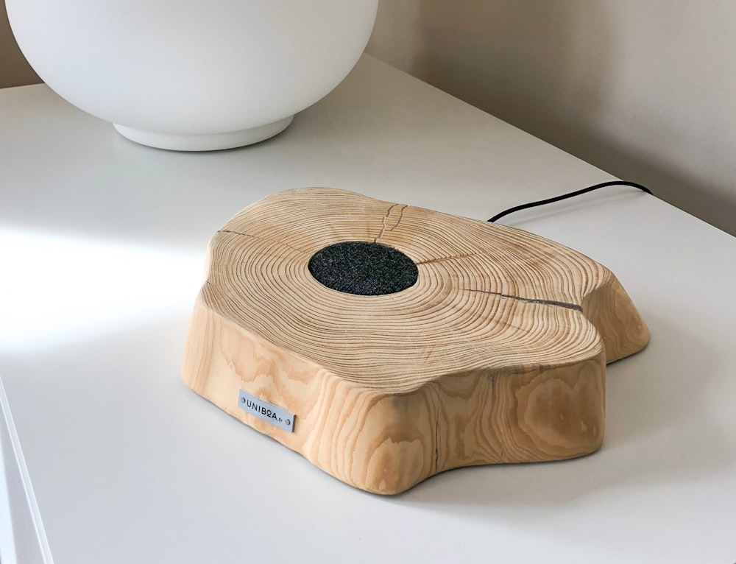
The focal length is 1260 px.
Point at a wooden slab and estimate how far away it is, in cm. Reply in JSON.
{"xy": [411, 343], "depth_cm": 64.4}
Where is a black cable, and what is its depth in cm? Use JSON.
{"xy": [569, 196], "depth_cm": 89.2}
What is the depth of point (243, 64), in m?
0.88
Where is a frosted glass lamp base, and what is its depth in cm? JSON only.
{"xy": [206, 138], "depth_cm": 96.0}
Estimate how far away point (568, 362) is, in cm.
62.7
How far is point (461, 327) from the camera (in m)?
0.66
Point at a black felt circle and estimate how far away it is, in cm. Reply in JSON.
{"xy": [363, 269], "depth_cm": 70.8}
